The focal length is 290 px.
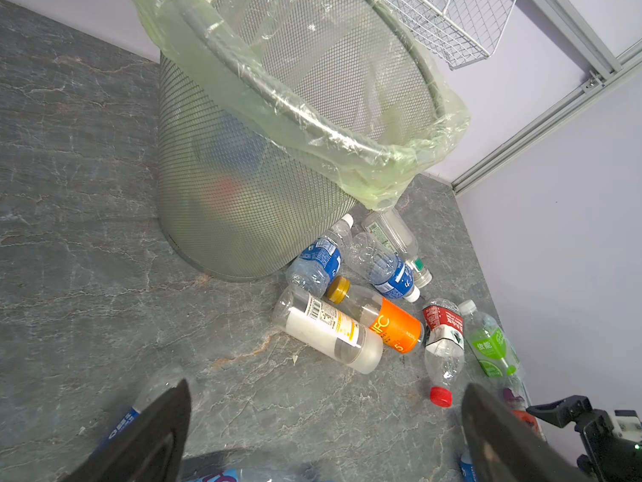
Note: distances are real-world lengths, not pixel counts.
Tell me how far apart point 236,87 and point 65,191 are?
31.8cm

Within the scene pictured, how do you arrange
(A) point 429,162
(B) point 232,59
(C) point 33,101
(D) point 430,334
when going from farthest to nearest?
(D) point 430,334 → (C) point 33,101 → (A) point 429,162 → (B) point 232,59

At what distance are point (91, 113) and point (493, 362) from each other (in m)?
0.775

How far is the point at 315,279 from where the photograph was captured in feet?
1.309

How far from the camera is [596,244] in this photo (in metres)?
0.640

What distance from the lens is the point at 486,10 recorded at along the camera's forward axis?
509 mm

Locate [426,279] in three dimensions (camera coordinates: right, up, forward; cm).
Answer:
(20.3, -6.8, 55.5)

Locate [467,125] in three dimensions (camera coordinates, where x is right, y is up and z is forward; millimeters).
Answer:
(129, 95, 254)

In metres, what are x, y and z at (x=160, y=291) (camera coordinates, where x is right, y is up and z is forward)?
(-0.194, -0.056, 0.345)

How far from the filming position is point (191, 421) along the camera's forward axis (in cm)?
30.8

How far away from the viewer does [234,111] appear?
0.558 ft

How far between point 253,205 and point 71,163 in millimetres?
275

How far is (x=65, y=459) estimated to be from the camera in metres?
0.250

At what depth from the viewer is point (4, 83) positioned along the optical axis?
1.166 feet

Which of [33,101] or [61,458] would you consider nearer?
[61,458]

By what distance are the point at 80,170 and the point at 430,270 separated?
633 mm

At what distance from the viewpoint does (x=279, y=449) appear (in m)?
0.339

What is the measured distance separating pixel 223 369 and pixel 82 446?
13.5 centimetres

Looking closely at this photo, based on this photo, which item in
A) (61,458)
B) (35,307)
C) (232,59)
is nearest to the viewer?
(232,59)

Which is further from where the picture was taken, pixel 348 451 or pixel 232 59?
pixel 348 451

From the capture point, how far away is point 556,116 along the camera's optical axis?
711 mm

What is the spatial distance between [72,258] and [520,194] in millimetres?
951

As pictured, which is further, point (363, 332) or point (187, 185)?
point (363, 332)
